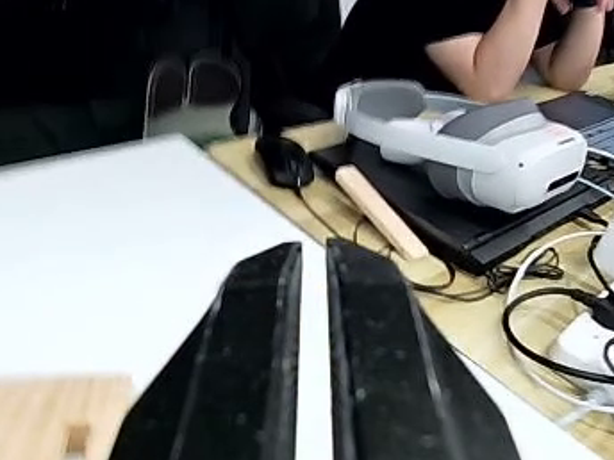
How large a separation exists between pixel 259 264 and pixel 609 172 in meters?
0.723

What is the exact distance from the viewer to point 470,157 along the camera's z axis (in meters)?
0.521

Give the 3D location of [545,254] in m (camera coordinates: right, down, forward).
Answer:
(0.234, 0.024, 0.528)

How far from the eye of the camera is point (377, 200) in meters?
0.529

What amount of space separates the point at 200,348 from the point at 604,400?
1.326ft

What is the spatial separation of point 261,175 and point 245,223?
96mm

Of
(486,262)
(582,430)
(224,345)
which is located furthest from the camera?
(486,262)

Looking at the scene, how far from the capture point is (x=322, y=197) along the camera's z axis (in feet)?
1.895

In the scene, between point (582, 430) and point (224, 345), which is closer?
point (224, 345)

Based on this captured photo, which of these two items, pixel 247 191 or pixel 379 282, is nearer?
pixel 379 282

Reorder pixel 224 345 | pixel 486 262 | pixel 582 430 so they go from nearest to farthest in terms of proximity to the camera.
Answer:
1. pixel 224 345
2. pixel 582 430
3. pixel 486 262

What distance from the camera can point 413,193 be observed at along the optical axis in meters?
0.574

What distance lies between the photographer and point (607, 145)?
78.4 cm

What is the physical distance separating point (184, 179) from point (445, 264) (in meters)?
0.278

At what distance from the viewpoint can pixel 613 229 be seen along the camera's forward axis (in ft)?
1.535

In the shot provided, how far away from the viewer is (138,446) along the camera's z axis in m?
0.060

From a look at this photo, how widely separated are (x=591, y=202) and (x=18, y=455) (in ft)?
1.905

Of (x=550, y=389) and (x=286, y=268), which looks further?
(x=550, y=389)

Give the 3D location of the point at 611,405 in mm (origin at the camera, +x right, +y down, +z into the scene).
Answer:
(216, 125, 385)

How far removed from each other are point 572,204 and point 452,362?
595mm

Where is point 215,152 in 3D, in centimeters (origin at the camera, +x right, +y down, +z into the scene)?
(-10.7, -9.0, 62.8)

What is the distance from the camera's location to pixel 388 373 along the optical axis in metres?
0.063

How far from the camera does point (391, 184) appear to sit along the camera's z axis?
0.583 meters
